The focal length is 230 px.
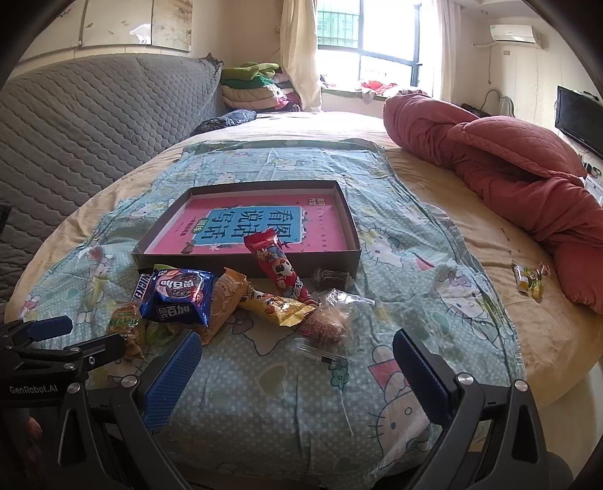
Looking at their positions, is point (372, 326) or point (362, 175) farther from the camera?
point (362, 175)

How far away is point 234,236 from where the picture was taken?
332 millimetres

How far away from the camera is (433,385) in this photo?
6.8 centimetres

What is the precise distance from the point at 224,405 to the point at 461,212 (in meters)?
0.56

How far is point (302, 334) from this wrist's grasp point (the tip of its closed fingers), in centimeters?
8.8

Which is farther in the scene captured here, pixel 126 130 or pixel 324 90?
pixel 324 90

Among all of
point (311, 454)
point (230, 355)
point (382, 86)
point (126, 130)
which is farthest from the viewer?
point (382, 86)

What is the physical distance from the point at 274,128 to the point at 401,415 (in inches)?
46.74

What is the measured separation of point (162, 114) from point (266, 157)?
0.74 meters

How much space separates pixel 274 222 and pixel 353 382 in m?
0.26

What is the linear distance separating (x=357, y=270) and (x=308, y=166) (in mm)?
405

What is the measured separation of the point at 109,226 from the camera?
0.36 m

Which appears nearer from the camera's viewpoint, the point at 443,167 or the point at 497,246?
the point at 497,246

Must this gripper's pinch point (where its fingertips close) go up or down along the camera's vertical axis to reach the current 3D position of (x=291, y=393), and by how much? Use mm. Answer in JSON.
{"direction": "down", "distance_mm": 68}

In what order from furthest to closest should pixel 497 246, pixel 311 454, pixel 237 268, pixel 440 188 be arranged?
pixel 440 188 > pixel 497 246 > pixel 237 268 > pixel 311 454

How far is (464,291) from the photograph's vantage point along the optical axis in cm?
25.0

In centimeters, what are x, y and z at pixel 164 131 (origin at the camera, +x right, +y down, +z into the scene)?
(-65.8, -64.9, 85.8)

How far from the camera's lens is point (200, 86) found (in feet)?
3.62

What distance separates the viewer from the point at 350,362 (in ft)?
0.60

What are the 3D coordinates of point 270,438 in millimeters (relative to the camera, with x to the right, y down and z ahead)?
(-23, 137, 144)

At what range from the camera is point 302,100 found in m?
2.03

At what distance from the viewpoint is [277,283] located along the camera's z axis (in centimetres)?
23.0

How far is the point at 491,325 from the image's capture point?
0.20 metres

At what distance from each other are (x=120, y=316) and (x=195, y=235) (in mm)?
187

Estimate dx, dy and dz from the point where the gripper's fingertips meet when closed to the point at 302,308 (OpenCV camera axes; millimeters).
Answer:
(2, 2, 72)

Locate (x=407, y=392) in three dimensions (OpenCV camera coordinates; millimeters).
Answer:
(94, 111, 162)

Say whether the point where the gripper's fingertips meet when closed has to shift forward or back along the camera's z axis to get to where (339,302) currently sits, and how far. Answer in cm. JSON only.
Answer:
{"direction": "forward", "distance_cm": 7.1}
